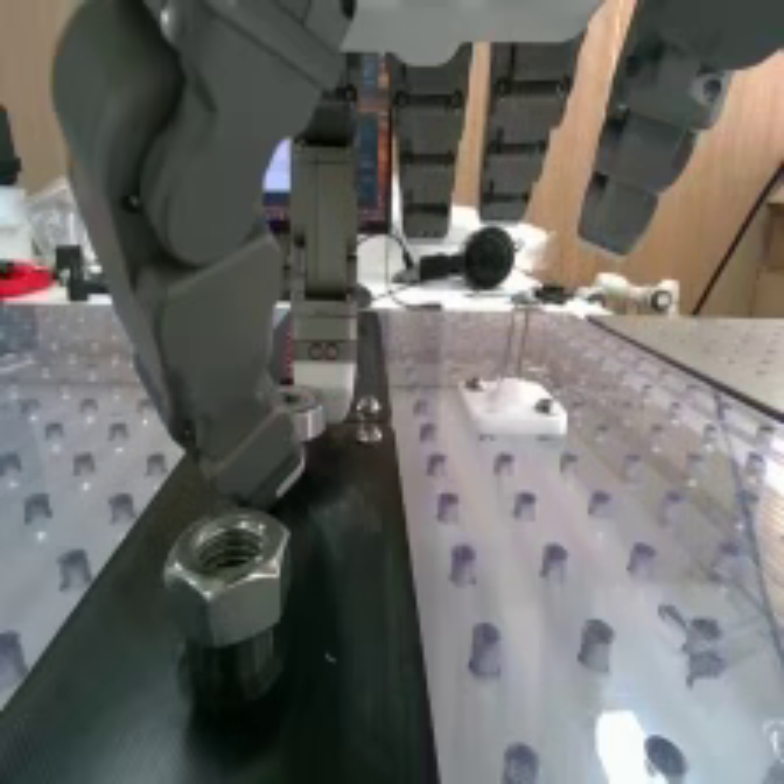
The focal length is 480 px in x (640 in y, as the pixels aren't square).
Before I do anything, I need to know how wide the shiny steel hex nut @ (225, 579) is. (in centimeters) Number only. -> 1.9
